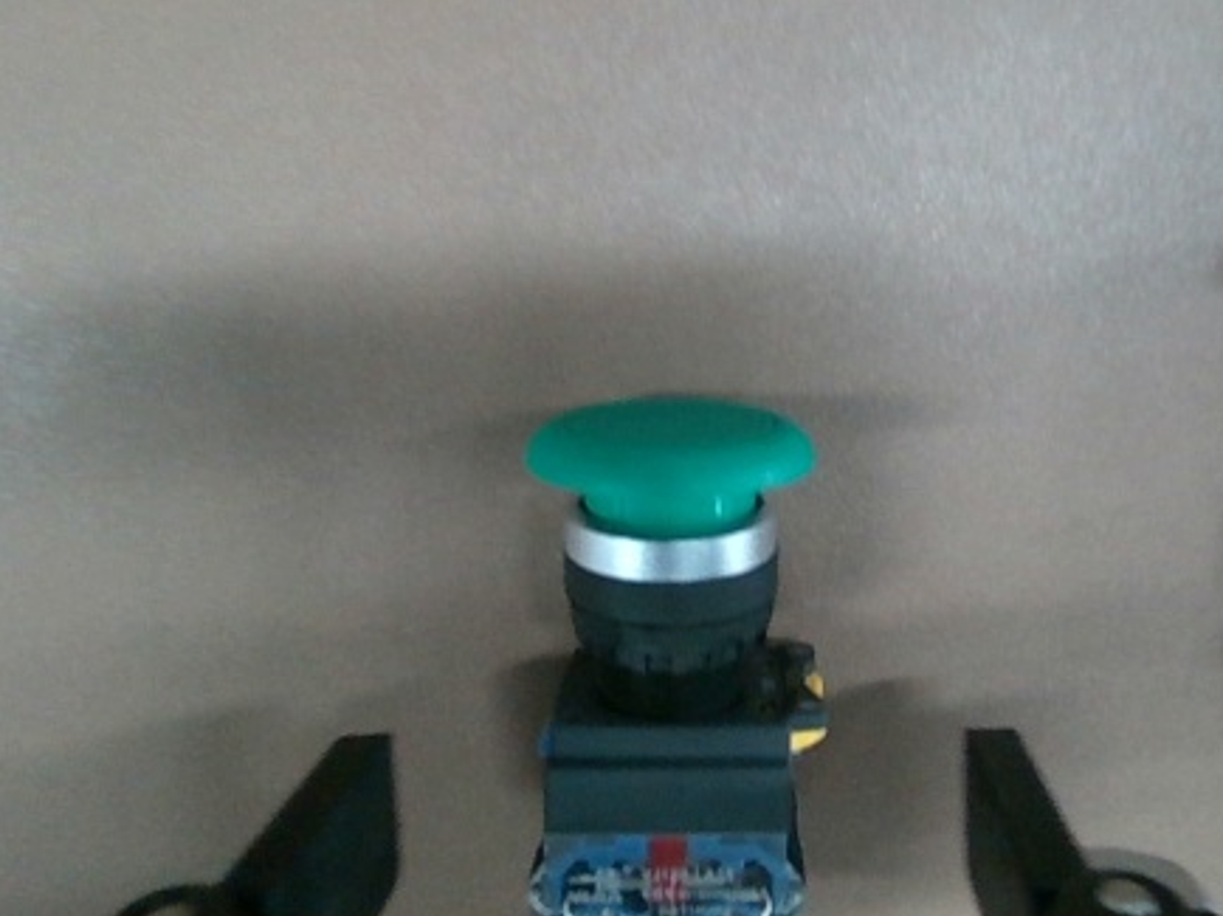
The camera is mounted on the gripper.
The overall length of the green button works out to 3.6 centimetres.
